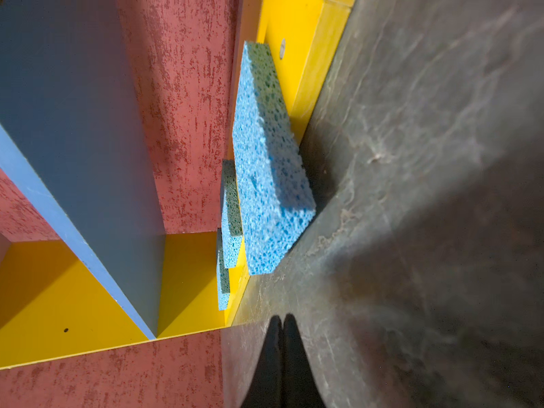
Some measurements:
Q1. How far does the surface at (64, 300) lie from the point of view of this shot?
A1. 41.6 centimeters

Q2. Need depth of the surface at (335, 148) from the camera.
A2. 10.1 centimeters

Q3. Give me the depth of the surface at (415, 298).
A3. 6.3 centimeters

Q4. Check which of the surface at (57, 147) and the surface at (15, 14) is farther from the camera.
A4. the surface at (57, 147)

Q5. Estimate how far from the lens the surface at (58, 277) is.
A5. 43.2 centimeters

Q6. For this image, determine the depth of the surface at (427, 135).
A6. 5.9 centimeters

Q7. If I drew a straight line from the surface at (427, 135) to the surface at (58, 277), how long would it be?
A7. 58.7 centimeters

